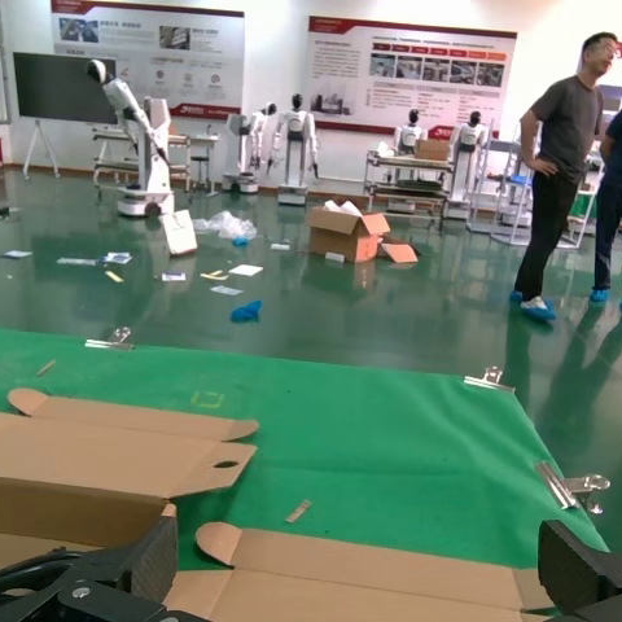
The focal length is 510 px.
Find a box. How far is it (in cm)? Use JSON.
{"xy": [349, 236], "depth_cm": 429.8}
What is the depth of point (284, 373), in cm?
76.1
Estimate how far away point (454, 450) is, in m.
0.609
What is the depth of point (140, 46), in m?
6.121
